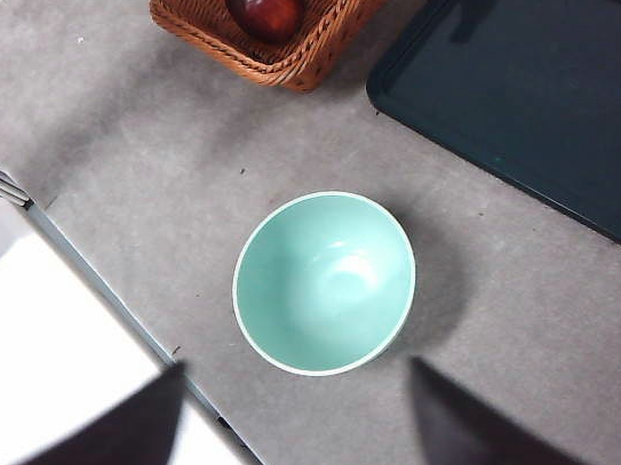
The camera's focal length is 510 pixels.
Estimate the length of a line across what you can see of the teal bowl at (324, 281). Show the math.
Real size ≈ 11.6 cm
Edges: (324, 192), (324, 375)
Size in pixels = 375 - 192 = 183 px
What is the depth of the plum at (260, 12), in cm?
43.4
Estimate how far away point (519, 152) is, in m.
0.352
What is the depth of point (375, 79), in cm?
41.3
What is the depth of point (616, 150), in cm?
32.9
